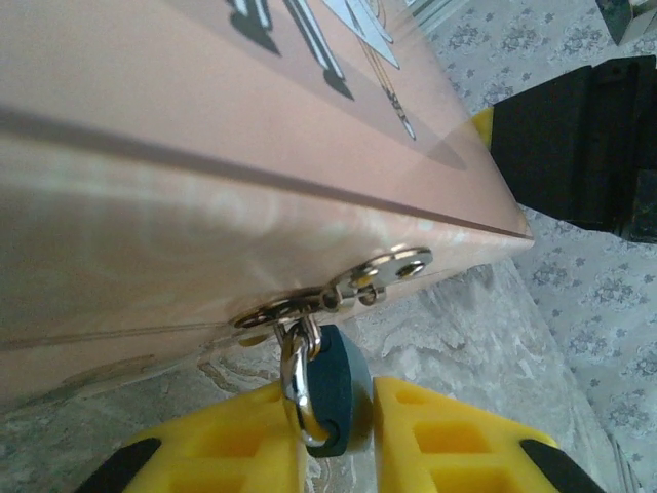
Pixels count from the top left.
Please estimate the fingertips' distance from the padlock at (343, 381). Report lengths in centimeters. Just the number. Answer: 1.1
